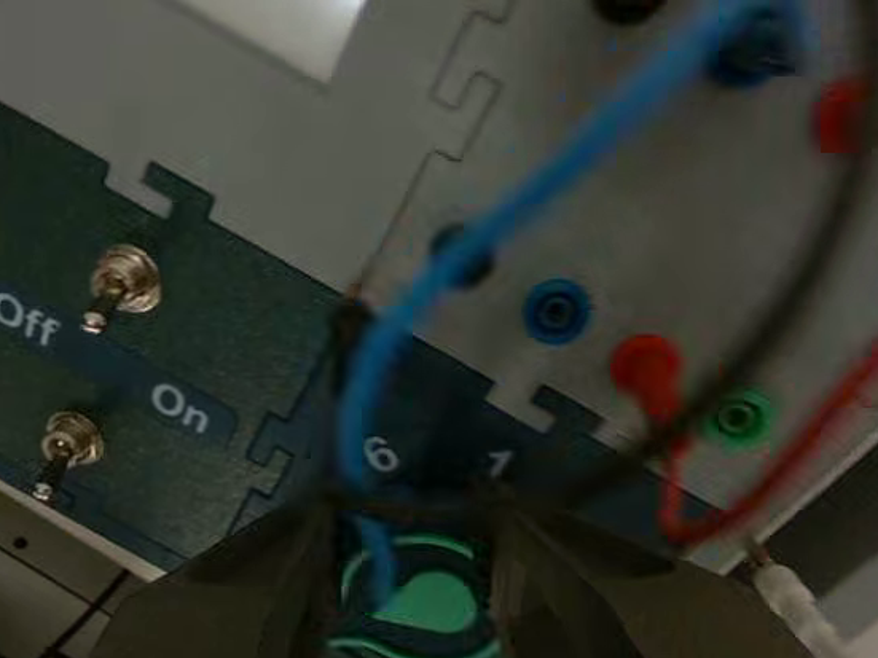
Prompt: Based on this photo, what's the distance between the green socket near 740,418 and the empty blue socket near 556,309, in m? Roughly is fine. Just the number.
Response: 0.05

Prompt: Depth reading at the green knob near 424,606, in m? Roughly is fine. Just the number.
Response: 0.16

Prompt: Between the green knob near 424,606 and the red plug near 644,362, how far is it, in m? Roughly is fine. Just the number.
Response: 0.08

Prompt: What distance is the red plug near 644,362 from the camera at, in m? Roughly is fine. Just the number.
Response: 0.14

